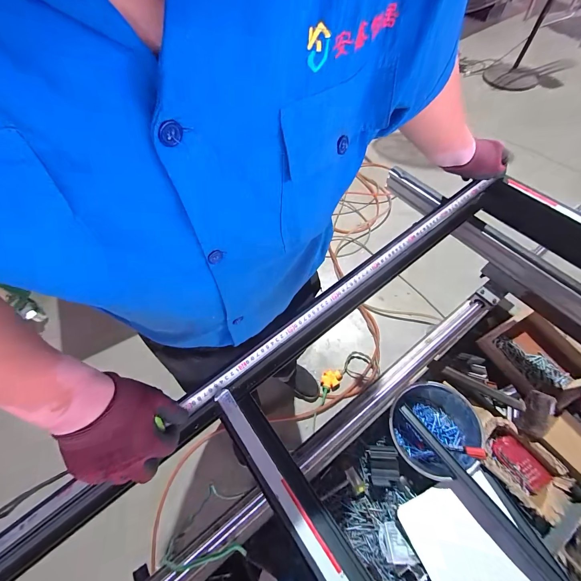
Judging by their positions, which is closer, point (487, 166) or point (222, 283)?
point (222, 283)

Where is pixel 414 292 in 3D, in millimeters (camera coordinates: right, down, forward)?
(681, 10, 1513)

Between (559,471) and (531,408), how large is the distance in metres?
0.136

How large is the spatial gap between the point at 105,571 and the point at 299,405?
3.634 ft

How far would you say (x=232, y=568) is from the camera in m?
0.604

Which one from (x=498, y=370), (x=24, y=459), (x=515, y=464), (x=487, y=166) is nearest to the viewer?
(x=487, y=166)

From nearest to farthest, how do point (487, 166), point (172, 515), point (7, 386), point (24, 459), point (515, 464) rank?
point (7, 386) < point (487, 166) < point (515, 464) < point (172, 515) < point (24, 459)

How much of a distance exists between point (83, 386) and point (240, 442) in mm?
218

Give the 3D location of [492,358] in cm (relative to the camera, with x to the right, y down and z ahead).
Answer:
(56.2, 18.8, 76.3)

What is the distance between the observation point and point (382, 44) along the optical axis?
21.3 cm

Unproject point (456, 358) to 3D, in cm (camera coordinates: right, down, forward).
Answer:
(50.5, 20.8, 83.8)

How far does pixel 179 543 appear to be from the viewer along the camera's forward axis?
1066 millimetres

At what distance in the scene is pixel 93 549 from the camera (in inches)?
49.37

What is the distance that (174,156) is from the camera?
171 mm

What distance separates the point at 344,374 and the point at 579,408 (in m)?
0.807

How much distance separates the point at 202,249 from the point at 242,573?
2.422 ft

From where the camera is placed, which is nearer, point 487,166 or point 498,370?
point 487,166

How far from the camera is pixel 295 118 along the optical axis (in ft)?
0.628

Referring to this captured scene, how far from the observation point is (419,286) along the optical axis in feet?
4.924

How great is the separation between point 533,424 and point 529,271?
0.358 m

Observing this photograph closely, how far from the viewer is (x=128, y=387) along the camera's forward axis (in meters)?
0.325

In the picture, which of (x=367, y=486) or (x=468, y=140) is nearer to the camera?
(x=468, y=140)

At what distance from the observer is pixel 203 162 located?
185 mm
